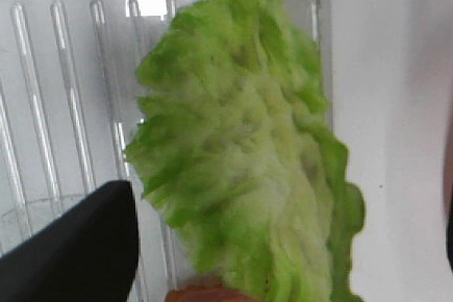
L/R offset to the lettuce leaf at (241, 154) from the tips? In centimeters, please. 1.5 centimeters to the left to line up with the lettuce leaf at (241, 154).
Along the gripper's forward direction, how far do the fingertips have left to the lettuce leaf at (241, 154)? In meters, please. 0.039 meters from the fingertips.
